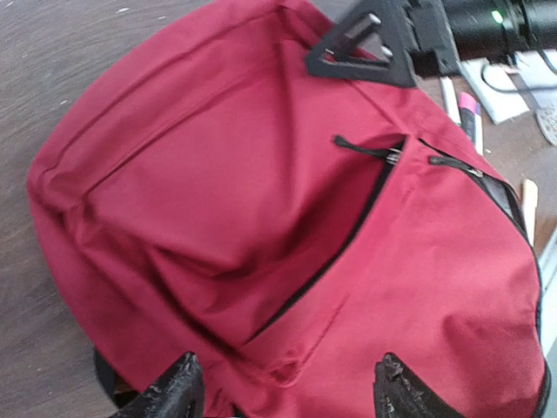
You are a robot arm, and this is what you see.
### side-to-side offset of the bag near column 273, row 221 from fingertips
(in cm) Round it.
left: 1

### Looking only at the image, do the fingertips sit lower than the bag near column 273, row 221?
yes

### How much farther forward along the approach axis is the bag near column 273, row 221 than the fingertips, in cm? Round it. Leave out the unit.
11

